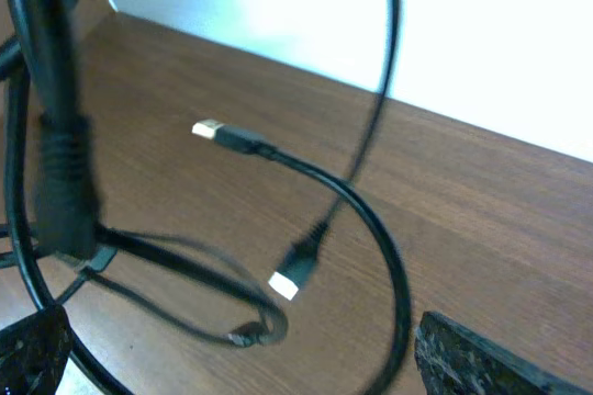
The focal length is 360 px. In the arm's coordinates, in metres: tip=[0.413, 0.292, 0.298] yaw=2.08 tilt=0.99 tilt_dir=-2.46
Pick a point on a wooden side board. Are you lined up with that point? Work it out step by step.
Wooden side board: pixel (484, 201)
Where the gripper would land if lowered vertically: (323, 386)
Error right in the image ≈ 0.196 m
Error up in the image ≈ 0.183 m
Image right, in the arm's axes = (cos(yaw), sin(yaw)) = (cos(2.08), sin(2.08)) = (-0.487, 0.873)
Image up, in the arm's axes = (-sin(yaw), cos(yaw)) = (-0.873, -0.487)
Move = error right × image right + error up × image up = 0.196 × (-0.487, 0.873) + 0.183 × (-0.873, -0.487) = (-0.255, 0.082) m
Goal = tip + move = (0.413, 0.292) + (-0.255, 0.082) = (0.158, 0.374) m
Distance to move = √((-0.255)² + 0.082²) = 0.268 m
Lined up (within 0.02 m)? 0.268 ≥ 0.02, so no
